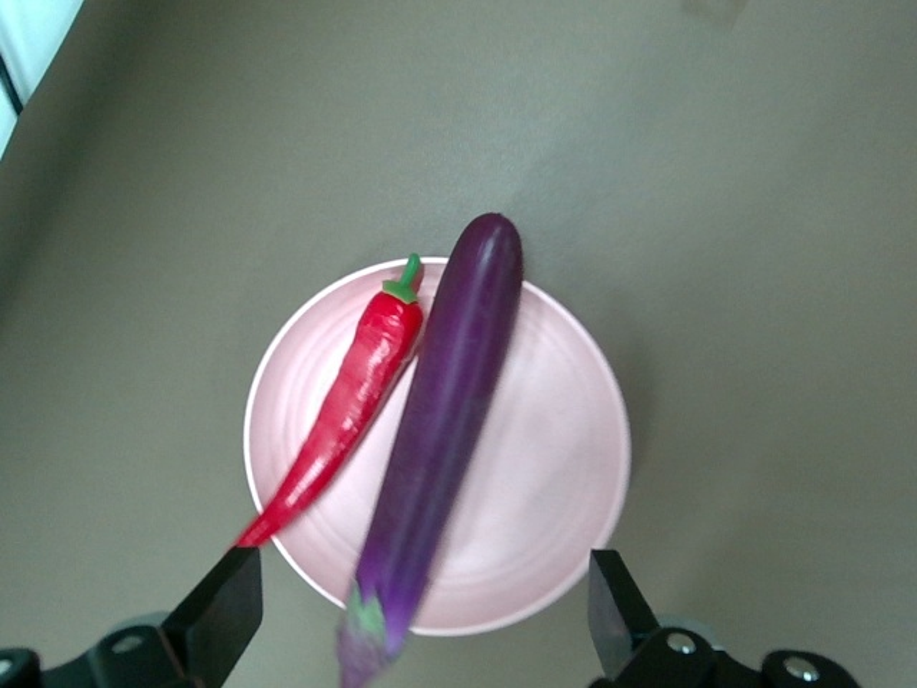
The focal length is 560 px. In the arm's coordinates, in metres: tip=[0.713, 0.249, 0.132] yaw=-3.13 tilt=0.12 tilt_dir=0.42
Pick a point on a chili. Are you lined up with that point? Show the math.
Chili: pixel (351, 407)
Where the gripper would land: (463, 457)
Gap right in the image ≈ -0.059 m
Gap up in the image ≈ 0.018 m
Image right, in the arm's axes = (cos(yaw), sin(yaw)) = (cos(-3.13), sin(-3.13)) = (-1.000, -0.012)
Image up, in the arm's axes = (-sin(yaw), cos(yaw)) = (0.012, -1.000)
Move = gap right × image right + gap up × image up = -0.059 × (-1.000, -0.012) + 0.018 × (0.012, -1.000) = (0.059, -0.017) m
Goal = tip + move = (0.713, 0.249) + (0.059, -0.017) = (0.772, 0.232) m
Distance to move = √(0.059² + (-0.017)²) = 0.061 m
Lined up (within 0.02 m)? 0.061 ≥ 0.02, so no
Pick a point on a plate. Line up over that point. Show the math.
Plate: pixel (559, 446)
Where the gripper would land: (463, 457)
Gap right in the image ≈ 0.047 m
Gap up in the image ≈ -0.009 m
Image right, in the arm's axes = (cos(yaw), sin(yaw)) = (cos(-3.13), sin(-3.13)) = (-1.000, -0.012)
Image up, in the arm's axes = (-sin(yaw), cos(yaw)) = (0.012, -1.000)
Move = gap right × image right + gap up × image up = 0.047 × (-1.000, -0.012) + (-0.009) × (0.012, -1.000) = (-0.047, 0.008) m
Goal = tip + move = (0.713, 0.249) + (-0.047, 0.008) = (0.666, 0.257) m
Distance to move = √((-0.047)² + 0.008²) = 0.048 m
Lined up to begin with (within 0.02 m)? 0.048 ≥ 0.02, so no
